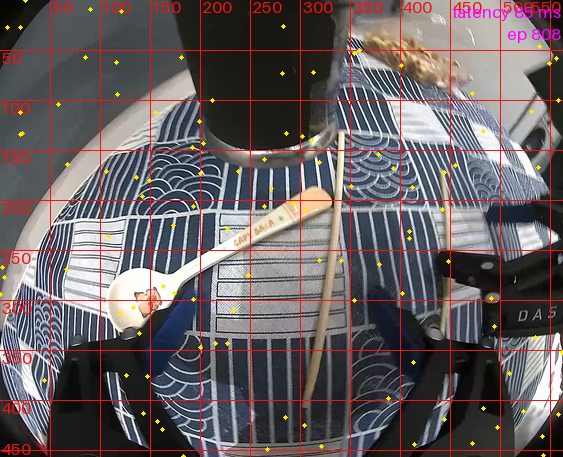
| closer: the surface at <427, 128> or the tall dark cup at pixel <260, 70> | the tall dark cup at pixel <260, 70> |
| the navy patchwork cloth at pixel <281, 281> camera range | 11.5 centimetres |
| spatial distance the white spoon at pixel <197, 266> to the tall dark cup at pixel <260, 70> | 10.7 centimetres |
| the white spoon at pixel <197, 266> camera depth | 11.6 centimetres |
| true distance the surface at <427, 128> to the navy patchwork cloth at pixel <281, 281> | 20.6 centimetres |
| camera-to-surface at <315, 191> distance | 13.2 centimetres |
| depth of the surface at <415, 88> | 19.9 centimetres |
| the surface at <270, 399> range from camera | 8.9 centimetres |
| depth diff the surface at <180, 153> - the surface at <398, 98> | -3.4 centimetres |
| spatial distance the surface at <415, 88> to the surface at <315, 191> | 23.6 centimetres |
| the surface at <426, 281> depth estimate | 11.2 centimetres |
